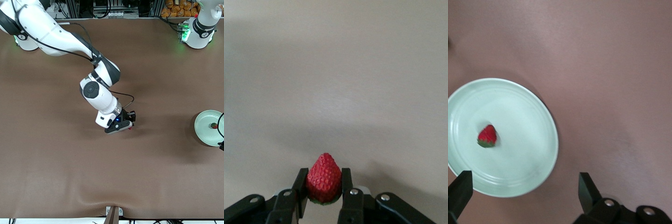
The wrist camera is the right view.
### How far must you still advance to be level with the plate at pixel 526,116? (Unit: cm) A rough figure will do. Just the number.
14

